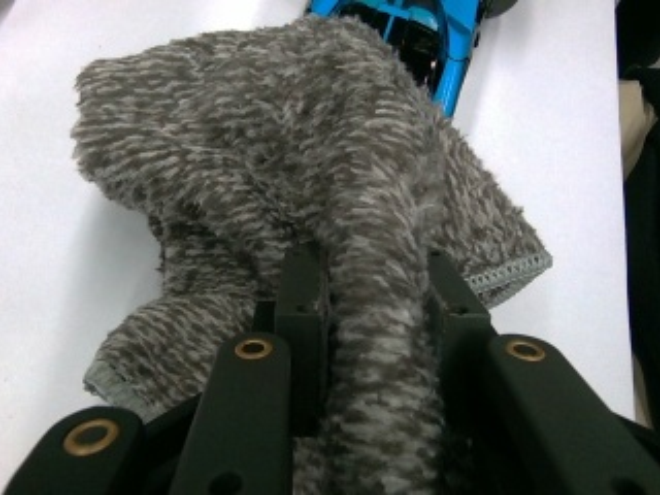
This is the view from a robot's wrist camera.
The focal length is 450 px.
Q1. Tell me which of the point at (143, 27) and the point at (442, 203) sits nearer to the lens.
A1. the point at (442, 203)

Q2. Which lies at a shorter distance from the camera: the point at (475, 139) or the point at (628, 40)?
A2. the point at (475, 139)

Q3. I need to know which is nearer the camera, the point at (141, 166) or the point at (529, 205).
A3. the point at (141, 166)

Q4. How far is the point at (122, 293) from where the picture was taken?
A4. 15.4 cm

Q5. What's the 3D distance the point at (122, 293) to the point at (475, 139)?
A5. 14.8 cm

